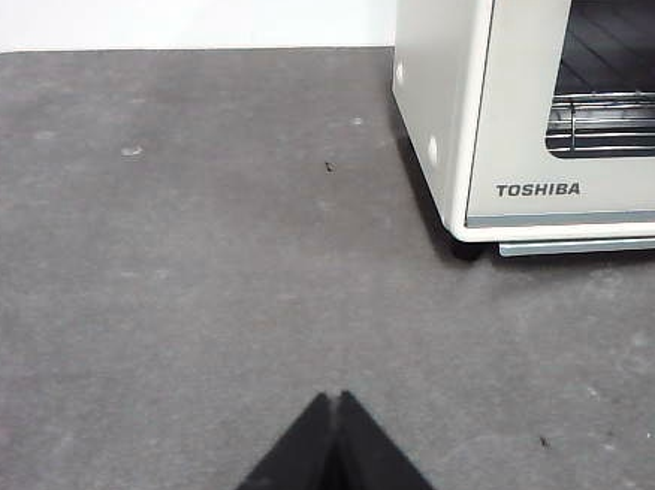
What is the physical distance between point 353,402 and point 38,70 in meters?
0.511

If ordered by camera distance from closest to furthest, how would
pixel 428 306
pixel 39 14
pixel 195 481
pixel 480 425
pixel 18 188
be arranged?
1. pixel 195 481
2. pixel 480 425
3. pixel 428 306
4. pixel 18 188
5. pixel 39 14

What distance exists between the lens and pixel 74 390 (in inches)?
11.69

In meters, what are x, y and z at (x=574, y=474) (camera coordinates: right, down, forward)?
(0.094, 0.088, 0.259)

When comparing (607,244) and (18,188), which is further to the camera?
(18,188)

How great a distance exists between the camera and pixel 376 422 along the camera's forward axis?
28.0cm

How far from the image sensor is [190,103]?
575 millimetres

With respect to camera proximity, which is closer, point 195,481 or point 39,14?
point 195,481

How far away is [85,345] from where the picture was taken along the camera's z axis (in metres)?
0.321

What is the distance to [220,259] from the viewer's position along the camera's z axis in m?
0.381

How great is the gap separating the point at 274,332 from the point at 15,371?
0.117 m

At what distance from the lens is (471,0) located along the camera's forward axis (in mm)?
288

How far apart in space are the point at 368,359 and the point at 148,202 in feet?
0.646

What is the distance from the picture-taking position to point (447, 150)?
0.339m

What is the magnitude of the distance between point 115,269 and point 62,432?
11.5 cm

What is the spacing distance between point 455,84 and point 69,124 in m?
0.343

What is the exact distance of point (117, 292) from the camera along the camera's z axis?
35.6 centimetres

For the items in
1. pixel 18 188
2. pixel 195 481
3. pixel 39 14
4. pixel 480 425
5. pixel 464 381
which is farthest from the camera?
pixel 39 14

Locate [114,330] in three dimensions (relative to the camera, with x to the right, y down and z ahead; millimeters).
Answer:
(-103, 42, 329)

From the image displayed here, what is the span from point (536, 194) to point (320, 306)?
0.399 ft

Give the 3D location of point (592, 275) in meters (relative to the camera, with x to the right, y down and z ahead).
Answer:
(0.143, 0.017, 0.365)

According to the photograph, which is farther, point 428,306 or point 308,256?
point 308,256

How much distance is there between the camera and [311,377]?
0.303 m
